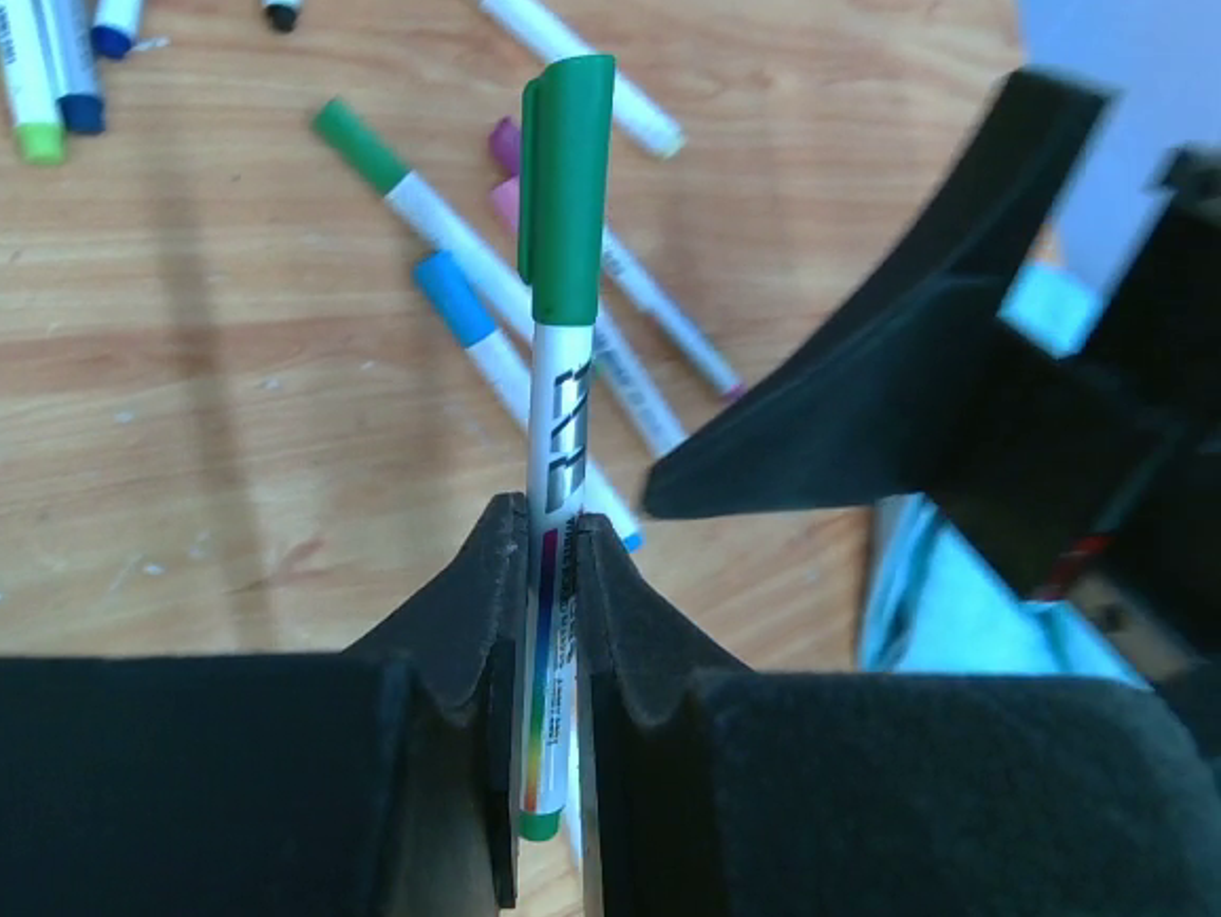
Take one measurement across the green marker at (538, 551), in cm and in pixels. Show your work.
Physical span ≈ 13.5 cm
Edges: (521, 828), (570, 61)
Span in pixels = sqrt((570 - 521)^2 + (828 - 61)^2) = 769 px
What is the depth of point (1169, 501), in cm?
16.2
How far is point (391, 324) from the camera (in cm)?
25.8
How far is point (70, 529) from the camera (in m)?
0.20
